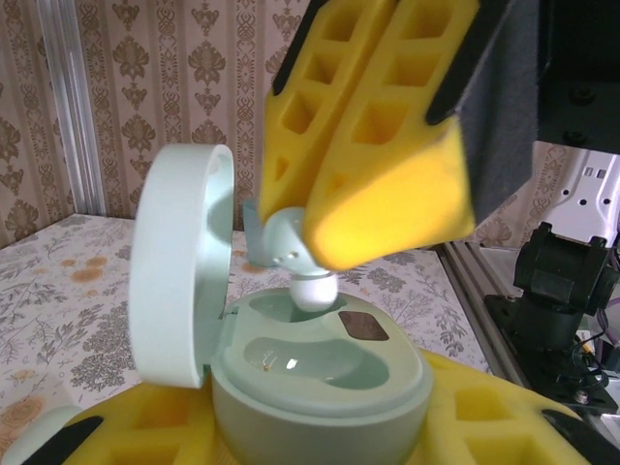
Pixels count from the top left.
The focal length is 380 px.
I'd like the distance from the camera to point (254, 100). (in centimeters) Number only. 68.5
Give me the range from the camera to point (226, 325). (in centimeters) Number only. 7.1
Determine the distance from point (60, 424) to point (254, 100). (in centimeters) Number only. 56.3
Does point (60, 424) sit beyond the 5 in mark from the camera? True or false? true
